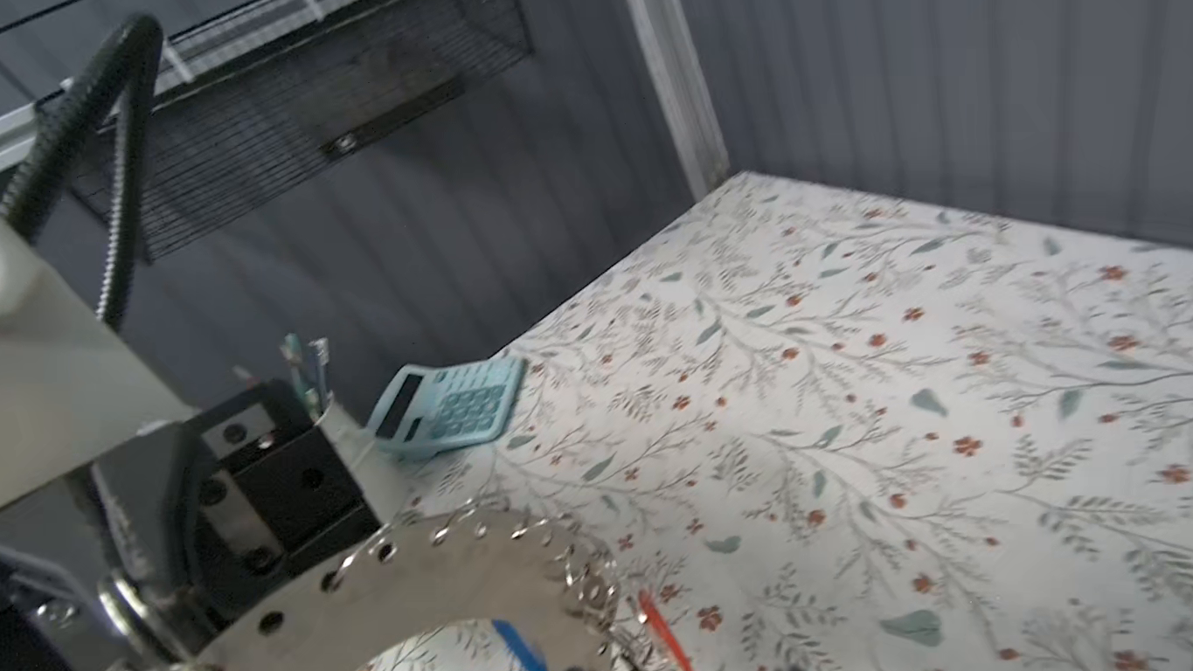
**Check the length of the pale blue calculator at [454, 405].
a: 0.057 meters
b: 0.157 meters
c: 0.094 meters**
b

